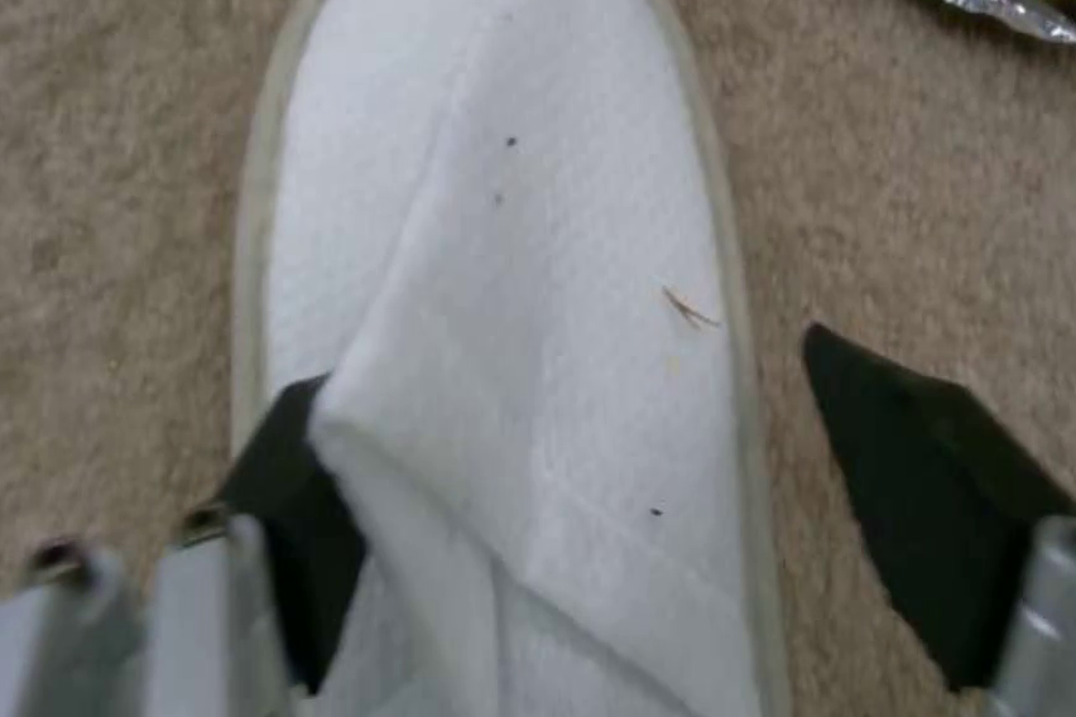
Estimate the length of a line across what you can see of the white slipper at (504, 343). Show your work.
Physical span ≈ 11.4 cm
Endpoints: (233, 369), (748, 321)
Span in the image = sqrt((748 - 233)^2 + (369 - 321)^2) = 517 px
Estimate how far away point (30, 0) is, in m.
0.161
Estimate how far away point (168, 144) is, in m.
0.151
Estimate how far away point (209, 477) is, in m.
0.128
